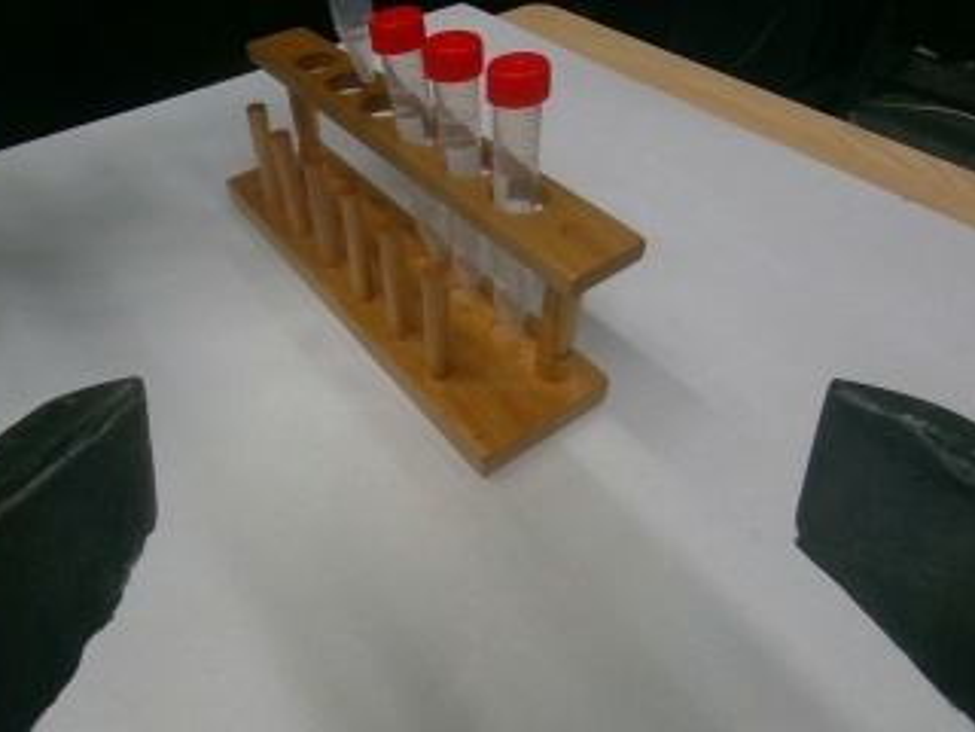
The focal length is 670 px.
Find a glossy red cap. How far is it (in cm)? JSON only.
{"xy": [519, 86], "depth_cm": 21.0}
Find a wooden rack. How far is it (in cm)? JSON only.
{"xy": [501, 385], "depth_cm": 27.5}
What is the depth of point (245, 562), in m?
0.242
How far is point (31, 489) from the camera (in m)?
0.062
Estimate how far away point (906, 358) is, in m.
0.295
